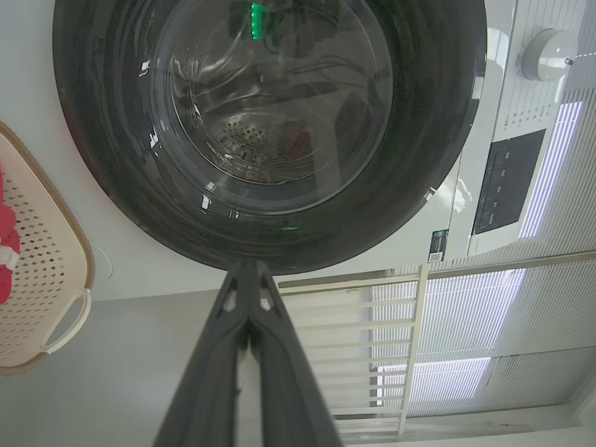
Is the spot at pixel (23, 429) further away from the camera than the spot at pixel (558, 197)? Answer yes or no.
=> No
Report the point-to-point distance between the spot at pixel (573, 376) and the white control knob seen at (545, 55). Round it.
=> About 2.4 m
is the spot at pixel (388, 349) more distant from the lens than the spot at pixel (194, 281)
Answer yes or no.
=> Yes
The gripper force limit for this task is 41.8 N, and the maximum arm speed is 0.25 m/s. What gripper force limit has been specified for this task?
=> 41.8 N
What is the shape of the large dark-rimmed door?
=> Round
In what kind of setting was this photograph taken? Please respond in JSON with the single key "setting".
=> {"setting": "indoor laundry area"}
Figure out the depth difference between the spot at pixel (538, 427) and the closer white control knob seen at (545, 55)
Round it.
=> About 1.6 m
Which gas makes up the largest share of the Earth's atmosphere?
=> Nitrogen
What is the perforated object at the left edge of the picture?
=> It is a beige plastic basket with a handle.
